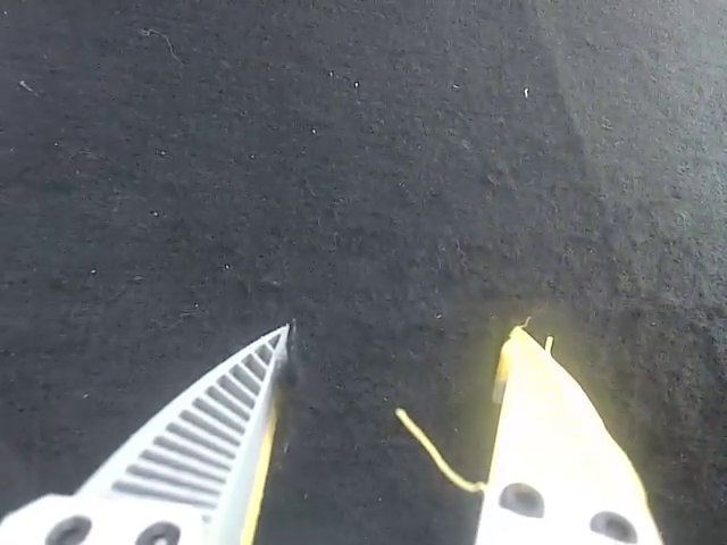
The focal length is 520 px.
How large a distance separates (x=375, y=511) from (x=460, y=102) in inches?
7.68

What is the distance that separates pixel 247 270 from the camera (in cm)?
19.4

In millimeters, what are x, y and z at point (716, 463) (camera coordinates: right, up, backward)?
(149, -81, -210)

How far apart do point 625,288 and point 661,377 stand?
0.041 meters

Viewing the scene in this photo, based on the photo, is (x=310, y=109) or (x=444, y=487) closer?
(x=444, y=487)

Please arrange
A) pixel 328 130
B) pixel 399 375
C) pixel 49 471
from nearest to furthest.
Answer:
pixel 49 471 → pixel 399 375 → pixel 328 130

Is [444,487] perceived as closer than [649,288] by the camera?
Yes

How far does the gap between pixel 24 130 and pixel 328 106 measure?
124mm

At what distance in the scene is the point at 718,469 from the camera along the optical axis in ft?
0.685

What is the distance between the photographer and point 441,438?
18.5cm

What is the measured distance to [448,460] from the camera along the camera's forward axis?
0.182 meters

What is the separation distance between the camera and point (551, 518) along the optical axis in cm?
7.8

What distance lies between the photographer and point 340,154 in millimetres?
230

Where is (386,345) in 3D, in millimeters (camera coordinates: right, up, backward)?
(13, -31, -195)

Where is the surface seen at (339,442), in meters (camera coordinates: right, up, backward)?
(-0.004, -0.060, -0.175)

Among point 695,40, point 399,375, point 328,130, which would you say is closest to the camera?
point 399,375

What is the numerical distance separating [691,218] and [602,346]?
0.350 ft

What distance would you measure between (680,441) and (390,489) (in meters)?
0.127

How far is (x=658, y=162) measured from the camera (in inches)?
11.28

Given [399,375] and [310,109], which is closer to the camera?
[399,375]

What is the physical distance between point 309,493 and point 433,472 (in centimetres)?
4.4

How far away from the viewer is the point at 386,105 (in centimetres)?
25.0

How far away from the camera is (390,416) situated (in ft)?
0.604
